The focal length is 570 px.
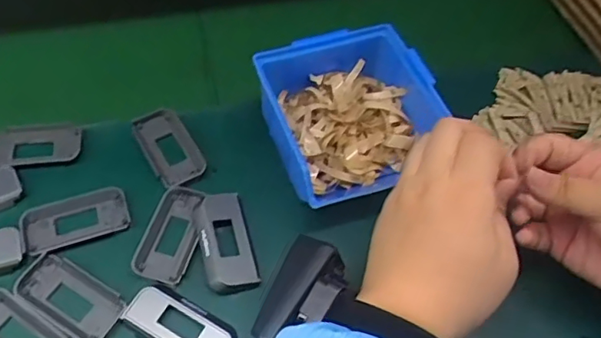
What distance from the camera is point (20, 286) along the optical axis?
394 mm

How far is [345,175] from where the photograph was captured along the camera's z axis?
43.4 centimetres

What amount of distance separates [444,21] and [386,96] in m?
0.193

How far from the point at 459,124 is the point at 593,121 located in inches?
8.64

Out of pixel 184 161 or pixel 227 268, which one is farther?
pixel 184 161

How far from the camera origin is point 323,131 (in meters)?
0.445

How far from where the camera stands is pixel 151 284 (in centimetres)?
39.5

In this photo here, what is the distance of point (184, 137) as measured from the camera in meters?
0.465

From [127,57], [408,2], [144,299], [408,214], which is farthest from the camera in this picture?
[408,2]

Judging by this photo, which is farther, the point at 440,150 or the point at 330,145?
the point at 330,145

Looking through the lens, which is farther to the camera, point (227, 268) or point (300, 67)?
point (300, 67)

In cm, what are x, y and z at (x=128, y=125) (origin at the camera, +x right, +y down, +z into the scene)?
(-14.3, -3.6, 47.1)

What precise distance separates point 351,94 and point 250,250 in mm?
151

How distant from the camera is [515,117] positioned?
0.482 meters

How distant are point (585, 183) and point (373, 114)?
0.169 meters

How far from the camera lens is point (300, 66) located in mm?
466

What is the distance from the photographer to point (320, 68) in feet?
1.555

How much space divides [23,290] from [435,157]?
0.961ft

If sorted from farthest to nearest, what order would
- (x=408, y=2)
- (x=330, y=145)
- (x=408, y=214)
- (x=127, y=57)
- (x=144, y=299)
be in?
1. (x=408, y=2)
2. (x=127, y=57)
3. (x=330, y=145)
4. (x=144, y=299)
5. (x=408, y=214)

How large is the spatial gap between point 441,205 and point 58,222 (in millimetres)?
281

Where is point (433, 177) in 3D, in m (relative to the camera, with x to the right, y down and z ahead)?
(0.077, 0.005, 0.326)

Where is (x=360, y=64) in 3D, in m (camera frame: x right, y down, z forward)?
(0.049, -0.086, 0.464)

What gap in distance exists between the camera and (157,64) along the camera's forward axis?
53.3 cm
